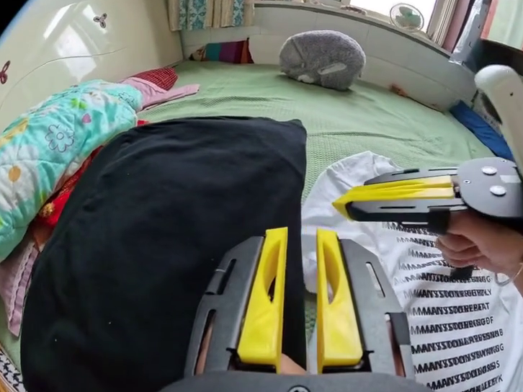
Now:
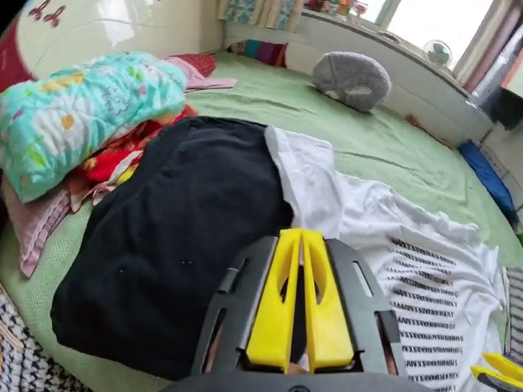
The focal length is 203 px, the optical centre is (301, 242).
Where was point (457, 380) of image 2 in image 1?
[501, 383]
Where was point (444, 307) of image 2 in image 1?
[478, 298]
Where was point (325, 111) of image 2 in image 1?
[301, 96]
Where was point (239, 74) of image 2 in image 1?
[202, 79]
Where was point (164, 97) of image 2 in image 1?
[112, 119]
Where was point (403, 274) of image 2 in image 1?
[424, 268]
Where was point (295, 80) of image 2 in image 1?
[264, 72]
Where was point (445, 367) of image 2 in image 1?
[487, 373]
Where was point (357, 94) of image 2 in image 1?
[332, 72]
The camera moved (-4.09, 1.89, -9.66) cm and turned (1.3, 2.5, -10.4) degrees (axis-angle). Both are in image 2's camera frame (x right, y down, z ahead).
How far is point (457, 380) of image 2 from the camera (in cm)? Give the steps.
Match in image 1: (501, 383)
Lens distortion: too large to triangulate
Depth by eye: about 31.8 cm
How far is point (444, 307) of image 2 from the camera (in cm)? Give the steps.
Match in image 1: (478, 298)
Lens distortion: too large to triangulate
Depth by eye: about 42.0 cm
